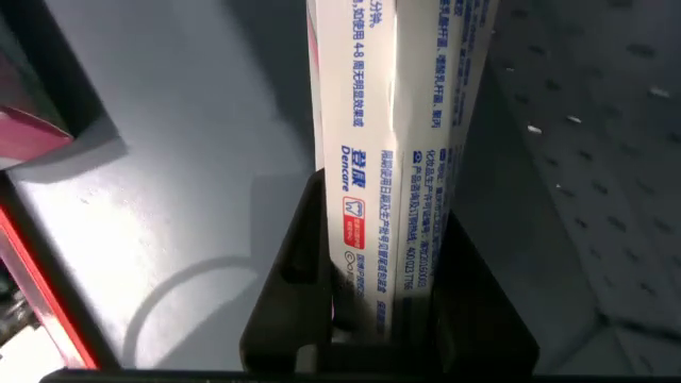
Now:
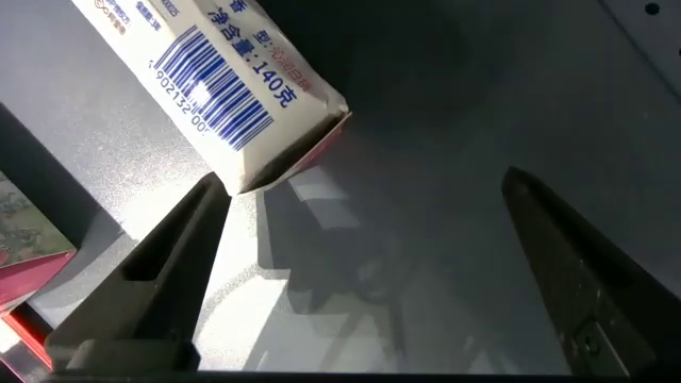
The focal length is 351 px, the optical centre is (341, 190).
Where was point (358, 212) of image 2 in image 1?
[309, 173]
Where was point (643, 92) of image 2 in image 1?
[510, 147]
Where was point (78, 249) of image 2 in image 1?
[74, 137]
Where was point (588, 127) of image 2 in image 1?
[475, 160]
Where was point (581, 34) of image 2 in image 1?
[480, 99]
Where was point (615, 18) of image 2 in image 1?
[501, 96]
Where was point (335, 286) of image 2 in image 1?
[279, 225]
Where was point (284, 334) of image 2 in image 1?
[228, 254]
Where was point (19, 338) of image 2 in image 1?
out of view
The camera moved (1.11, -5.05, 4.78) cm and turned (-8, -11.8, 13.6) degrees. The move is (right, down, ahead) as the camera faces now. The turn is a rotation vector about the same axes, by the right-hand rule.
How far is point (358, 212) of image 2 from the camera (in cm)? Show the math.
In image 1: (309, 173)
Lens distortion: small
With the camera's turn undone = (309, 173) rotated by (8, 11.8, -13.6) degrees = (372, 123)
Shift in y = 123 - 212 = -89 px
Pixels from centre = 123 - 190 = -67 px
Depth = (focal length * move down - pixels from centre * move ahead) / shift = (351 * (-5.05) - (-67) * 4.78) / (-89) = (-1772.55 - (-320.26)) / (-89) = -1452.29 / (-89) = 16.3 cm
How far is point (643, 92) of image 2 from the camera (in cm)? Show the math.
In image 1: (510, 147)
Lens distortion: small
With the camera's turn undone = (510, 147) rotated by (8, 11.8, -13.6) degrees = (594, 31)
Shift in y = 31 - 92 = -61 px
Pixels from centre = 31 - 190 = -159 px
Depth = (focal length * move down - pixels from centre * move ahead) / shift = (351 * (-5.05) - (-159) * 4.78) / (-61) = (-1772.55 - (-760.02)) / (-61) = -1012.53 / (-61) = 16.6 cm
